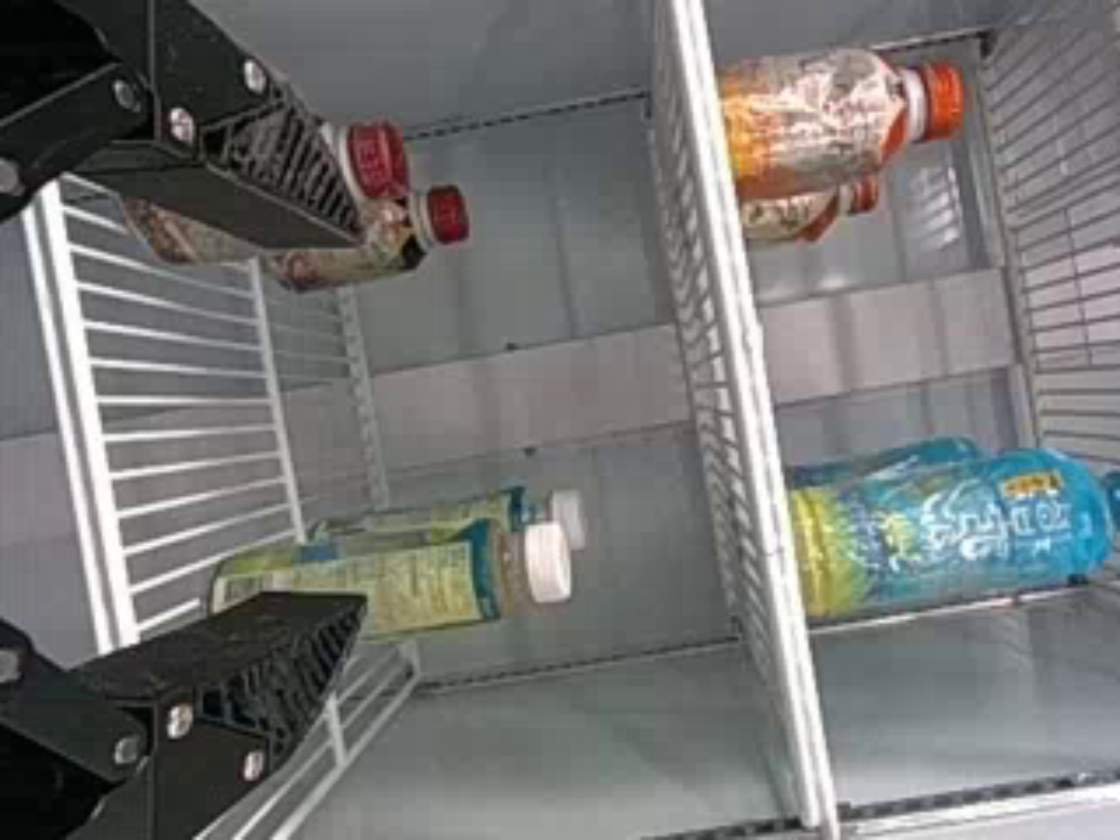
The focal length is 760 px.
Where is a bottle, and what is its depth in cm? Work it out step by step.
Pixel: (1002, 523)
Edges: (980, 460), (1000, 588)
Span in the image = √((1000 − 980)² + (588 − 460)²) = 130 px
True span ≈ 6.3 cm
Distance = focal length × true span / span in the image = 760 × 6.3 / 130 = 36.8 cm
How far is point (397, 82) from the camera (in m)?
0.538
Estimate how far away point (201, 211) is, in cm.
14.8
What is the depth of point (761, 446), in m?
0.318
